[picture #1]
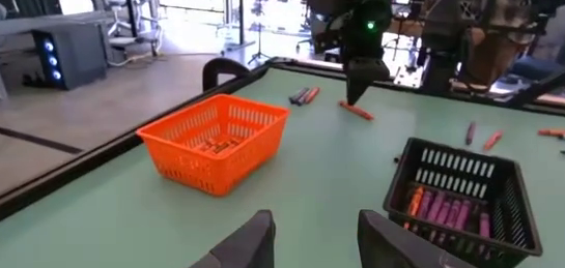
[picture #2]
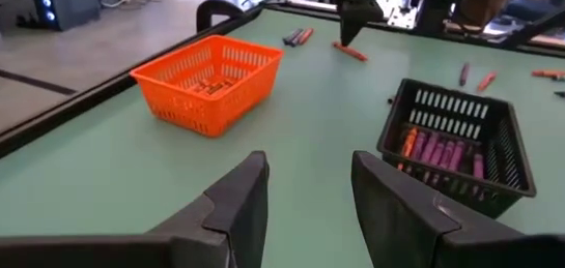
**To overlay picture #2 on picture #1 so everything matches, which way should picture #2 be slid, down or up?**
down

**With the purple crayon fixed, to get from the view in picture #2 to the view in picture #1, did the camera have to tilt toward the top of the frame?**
yes

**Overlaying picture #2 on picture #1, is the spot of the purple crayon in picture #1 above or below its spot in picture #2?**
below

